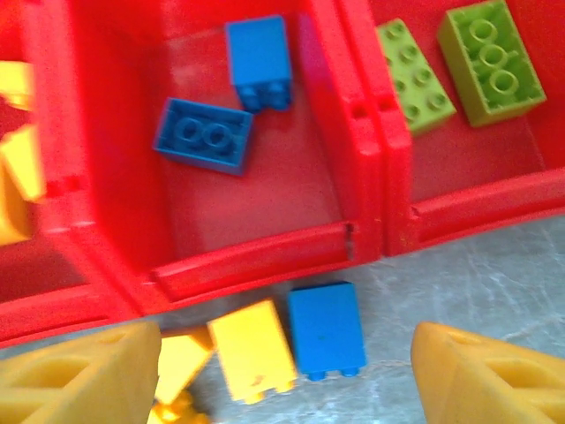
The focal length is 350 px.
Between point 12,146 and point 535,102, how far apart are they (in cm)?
28.1

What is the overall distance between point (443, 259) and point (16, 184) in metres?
0.257

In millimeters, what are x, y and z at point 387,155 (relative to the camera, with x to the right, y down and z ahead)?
(37, -20, 127)

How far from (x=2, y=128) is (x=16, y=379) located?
0.224 meters

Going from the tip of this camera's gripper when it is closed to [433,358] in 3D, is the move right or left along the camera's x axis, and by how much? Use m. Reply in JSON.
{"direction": "right", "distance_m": 0.035}

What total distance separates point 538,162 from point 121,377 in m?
0.229

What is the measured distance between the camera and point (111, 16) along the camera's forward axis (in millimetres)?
185

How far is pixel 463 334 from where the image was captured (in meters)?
0.082

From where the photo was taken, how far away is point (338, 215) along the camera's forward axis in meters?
0.200

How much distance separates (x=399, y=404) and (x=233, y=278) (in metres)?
0.114

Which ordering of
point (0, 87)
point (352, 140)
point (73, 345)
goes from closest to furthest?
1. point (73, 345)
2. point (352, 140)
3. point (0, 87)

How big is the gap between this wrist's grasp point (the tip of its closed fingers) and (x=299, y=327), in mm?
74

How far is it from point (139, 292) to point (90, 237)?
3.8 centimetres

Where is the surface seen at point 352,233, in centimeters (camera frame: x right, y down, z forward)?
(3.0, 1.1, 15.6)

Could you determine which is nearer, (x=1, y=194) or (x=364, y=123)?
(x=364, y=123)

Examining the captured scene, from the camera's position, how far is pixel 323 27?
13.6 centimetres

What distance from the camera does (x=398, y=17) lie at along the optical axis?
0.218 m

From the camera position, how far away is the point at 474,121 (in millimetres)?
197

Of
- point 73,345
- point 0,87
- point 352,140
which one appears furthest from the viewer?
point 0,87

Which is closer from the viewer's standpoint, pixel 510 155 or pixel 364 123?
pixel 364 123

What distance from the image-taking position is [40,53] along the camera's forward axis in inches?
5.64

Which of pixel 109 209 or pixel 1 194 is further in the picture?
pixel 1 194

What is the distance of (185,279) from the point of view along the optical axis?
15.7 centimetres

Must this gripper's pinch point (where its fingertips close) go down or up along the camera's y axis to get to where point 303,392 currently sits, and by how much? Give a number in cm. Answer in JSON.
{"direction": "down", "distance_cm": 6.5}

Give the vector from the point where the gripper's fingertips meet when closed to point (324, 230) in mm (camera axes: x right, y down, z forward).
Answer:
(17, -26, 61)

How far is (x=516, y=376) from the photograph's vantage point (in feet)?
0.232

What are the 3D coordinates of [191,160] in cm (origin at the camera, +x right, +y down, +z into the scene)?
(-5.5, -2.8, 19.8)
